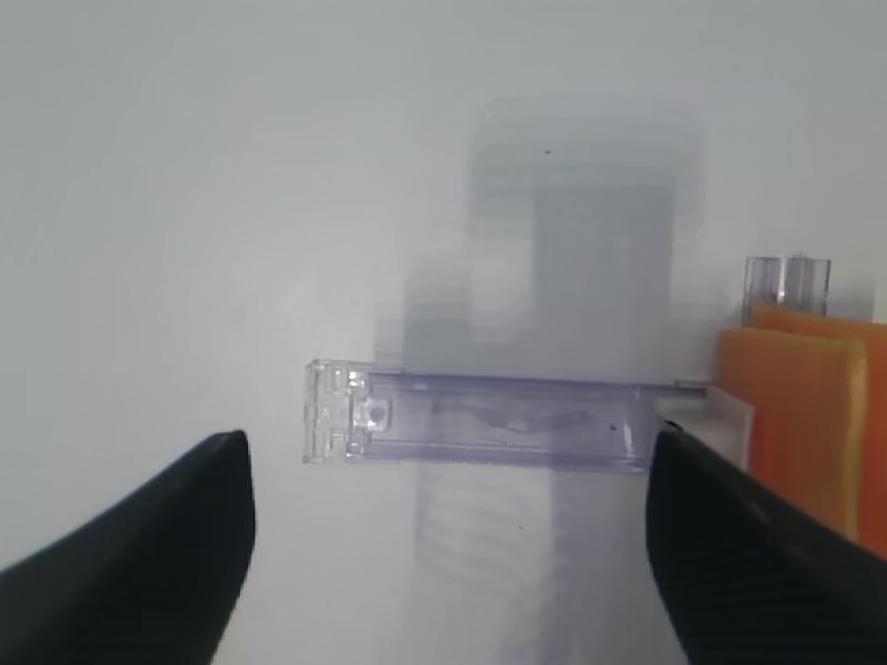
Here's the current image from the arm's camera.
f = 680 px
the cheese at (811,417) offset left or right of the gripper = 10 centimetres right.
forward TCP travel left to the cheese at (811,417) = 6 centimetres.
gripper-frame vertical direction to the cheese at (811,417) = Down.
